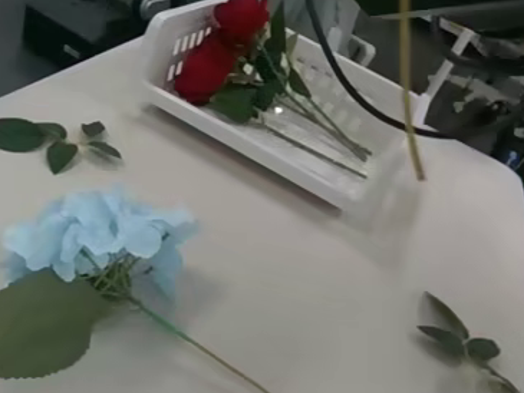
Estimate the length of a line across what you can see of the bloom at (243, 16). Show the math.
Real size ~ 6.0 cm
Edges: (227, 3), (261, 30)
Size in the image = sqrt((261 - 227)**2 + (30 - 3)**2) = 43 px
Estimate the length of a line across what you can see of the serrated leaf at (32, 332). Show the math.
Real size ~ 8.3 cm
Edges: (0, 376), (71, 282)
Size in the image = sqrt((71 - 0)**2 + (376 - 282)**2) = 118 px
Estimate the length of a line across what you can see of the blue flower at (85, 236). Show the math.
Real size ~ 14.0 cm
Edges: (6, 230), (178, 244)
Size in the image = sqrt((178 - 6)**2 + (244 - 230)**2) = 173 px
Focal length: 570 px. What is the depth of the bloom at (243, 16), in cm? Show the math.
Depth = focal length * real size / size in the image = 570 * 6.0 / 43 = 79.5 cm
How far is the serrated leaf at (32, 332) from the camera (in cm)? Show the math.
Depth = focal length * real size / size in the image = 570 * 8.3 / 118 = 40.1 cm
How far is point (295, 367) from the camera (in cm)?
50.0
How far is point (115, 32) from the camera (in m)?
2.365
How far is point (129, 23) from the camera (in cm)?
245.3
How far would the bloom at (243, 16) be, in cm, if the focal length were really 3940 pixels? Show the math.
Depth = focal length * real size / size in the image = 3940 * 6.0 / 43 = 549.8 cm
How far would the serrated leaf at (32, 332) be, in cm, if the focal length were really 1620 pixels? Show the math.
Depth = focal length * real size / size in the image = 1620 * 8.3 / 118 = 113.9 cm
